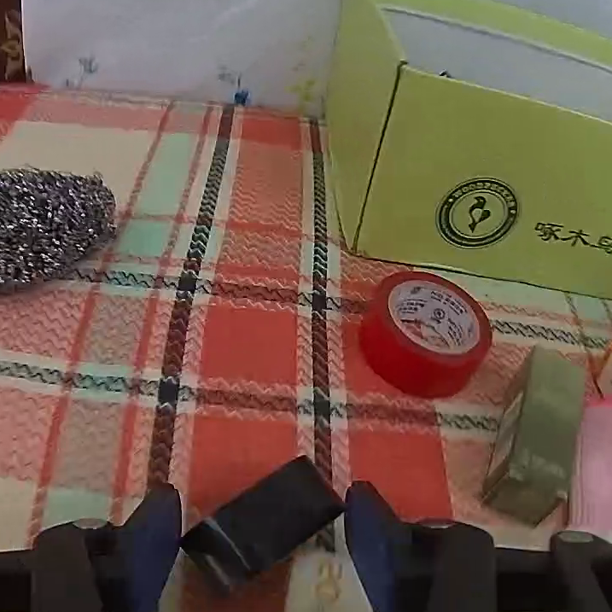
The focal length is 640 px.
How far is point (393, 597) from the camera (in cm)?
9.8
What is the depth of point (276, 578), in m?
0.17
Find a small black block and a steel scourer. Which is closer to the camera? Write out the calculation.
Small black block: pixel (262, 526), depth ≈ 14.6 cm
Steel scourer: pixel (20, 224), depth ≈ 19.6 cm
Comparison: 14.6 < 19.6
Closer to the camera: small black block
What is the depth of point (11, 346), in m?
0.21
